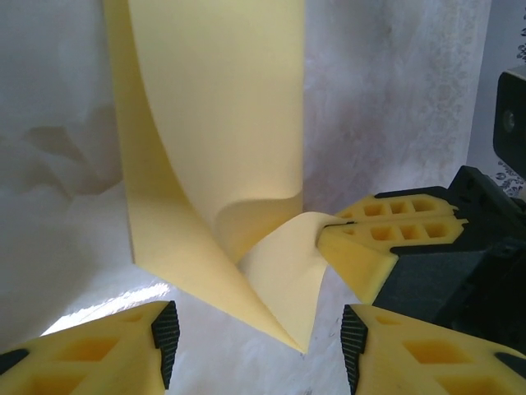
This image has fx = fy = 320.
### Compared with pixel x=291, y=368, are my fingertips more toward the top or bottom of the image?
The fingertips are closer to the top edge than pixel x=291, y=368.

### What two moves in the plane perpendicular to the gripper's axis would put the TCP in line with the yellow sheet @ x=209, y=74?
The gripper should go 20 millimeters to the left and 61 millimeters up.

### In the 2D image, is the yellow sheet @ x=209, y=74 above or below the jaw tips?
The yellow sheet @ x=209, y=74 appears above the jaw tips in the 2D image.

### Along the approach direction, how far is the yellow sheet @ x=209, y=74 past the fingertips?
61 millimeters or so.

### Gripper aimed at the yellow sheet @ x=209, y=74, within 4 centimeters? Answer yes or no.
no

